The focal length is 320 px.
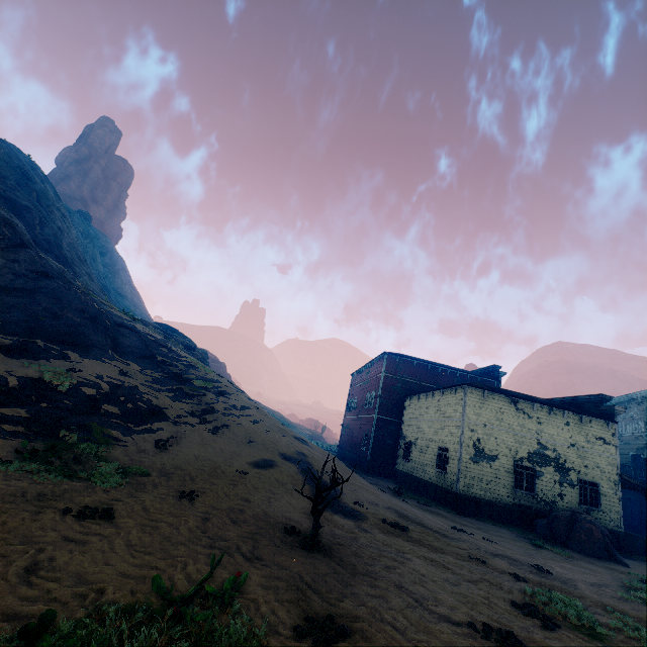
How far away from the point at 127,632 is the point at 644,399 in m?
42.9

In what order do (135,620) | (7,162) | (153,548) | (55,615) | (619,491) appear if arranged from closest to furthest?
(55,615)
(135,620)
(153,548)
(619,491)
(7,162)

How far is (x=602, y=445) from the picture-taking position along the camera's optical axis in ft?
65.2

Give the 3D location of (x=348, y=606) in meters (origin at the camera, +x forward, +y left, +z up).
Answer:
(5.03, -0.39, -4.39)

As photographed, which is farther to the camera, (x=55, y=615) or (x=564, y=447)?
(x=564, y=447)

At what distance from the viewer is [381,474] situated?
28.7m

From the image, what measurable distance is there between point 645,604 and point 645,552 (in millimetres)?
14012

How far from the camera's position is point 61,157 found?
2872 inches

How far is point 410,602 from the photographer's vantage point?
570cm

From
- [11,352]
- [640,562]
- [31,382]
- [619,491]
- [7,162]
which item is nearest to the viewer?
[31,382]

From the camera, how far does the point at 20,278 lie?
17.1 meters

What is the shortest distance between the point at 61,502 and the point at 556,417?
24.0 meters

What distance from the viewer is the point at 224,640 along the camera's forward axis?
3539 mm

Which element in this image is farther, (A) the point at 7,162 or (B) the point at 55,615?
(A) the point at 7,162

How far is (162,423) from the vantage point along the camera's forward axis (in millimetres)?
13820

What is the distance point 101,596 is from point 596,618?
9.78 meters

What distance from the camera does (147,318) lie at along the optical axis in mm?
66438

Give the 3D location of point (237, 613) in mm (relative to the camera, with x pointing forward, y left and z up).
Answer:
(4250, 1136, -3805)

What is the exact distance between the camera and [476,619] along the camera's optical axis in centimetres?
568

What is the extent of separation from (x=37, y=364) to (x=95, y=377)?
2184mm

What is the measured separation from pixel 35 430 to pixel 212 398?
896 cm

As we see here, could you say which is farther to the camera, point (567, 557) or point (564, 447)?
point (564, 447)

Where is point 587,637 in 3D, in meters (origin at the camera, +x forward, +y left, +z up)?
(6.00, -4.90, -5.82)
